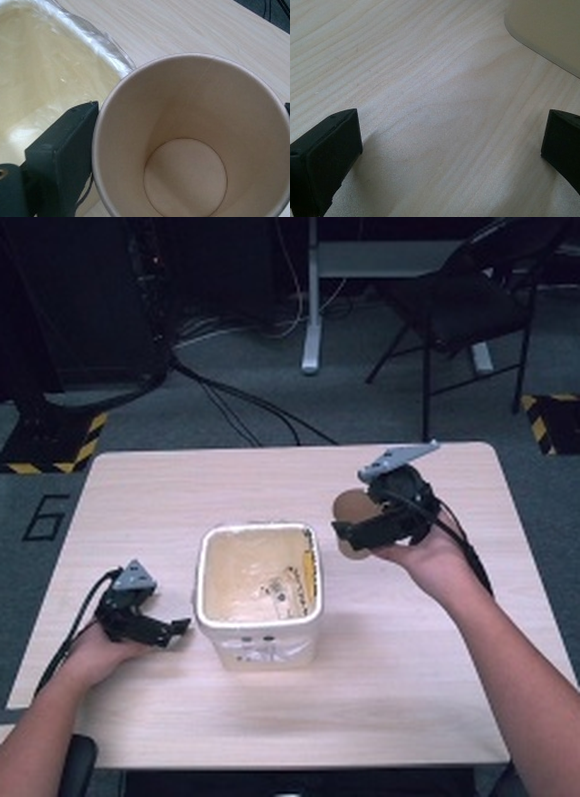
Which is closest to the camera between the spot at pixel column 271, row 137 and the lined bin at column 14, row 104? Answer in a sentence.
Answer: Looking at the spot at pixel column 271, row 137 and the lined bin at column 14, row 104, the camera sits closer to the spot at pixel column 271, row 137.
Of the cup at column 195, row 145 and the spot at pixel column 118, row 198, which one is farther from the camera? Answer in a sentence.
Answer: Between the spot at pixel column 118, row 198 and the cup at column 195, row 145, the greater distance from the camera belongs to the cup at column 195, row 145.
Now determine: the spot at pixel column 65, row 62 or the spot at pixel column 169, row 144, which is farther from the camera? Answer in a sentence.
Answer: When the spot at pixel column 65, row 62 and the spot at pixel column 169, row 144 are compared by camera distance, the farther is the spot at pixel column 65, row 62.
Range to the spot at pixel column 31, row 67? Answer in a sentence.
Answer: The spot at pixel column 31, row 67 sits 27.7 centimeters from the camera.
Please compute the straight-line distance between the spot at pixel column 169, row 144 and the cup at column 195, row 145. Answer in a sentence.
Answer: From the spot at pixel column 169, row 144 to the cup at column 195, row 145 it is 1.7 centimeters.
I want to know how far the spot at pixel column 48, row 145 is from the camera. Answer in a sentence.
Answer: The estimated depth of the spot at pixel column 48, row 145 from the camera is 6.8 centimeters.
